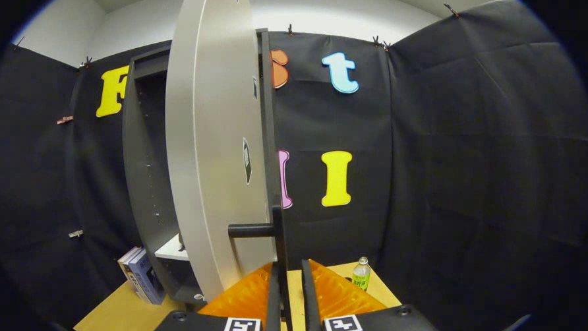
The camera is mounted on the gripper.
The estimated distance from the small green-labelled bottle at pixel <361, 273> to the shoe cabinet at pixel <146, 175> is 74.2 centimeters.
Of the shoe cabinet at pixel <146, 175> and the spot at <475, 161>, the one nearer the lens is the shoe cabinet at pixel <146, 175>.
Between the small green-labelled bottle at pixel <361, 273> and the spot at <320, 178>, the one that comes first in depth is the small green-labelled bottle at pixel <361, 273>.
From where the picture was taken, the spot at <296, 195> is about 101.0 centimeters away.
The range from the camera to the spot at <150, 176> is 49.8 centimeters.
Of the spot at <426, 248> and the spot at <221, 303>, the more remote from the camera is the spot at <426, 248>.
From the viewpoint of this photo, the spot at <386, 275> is 110.7 centimeters away.
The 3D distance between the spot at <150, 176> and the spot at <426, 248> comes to 118.1 centimeters.
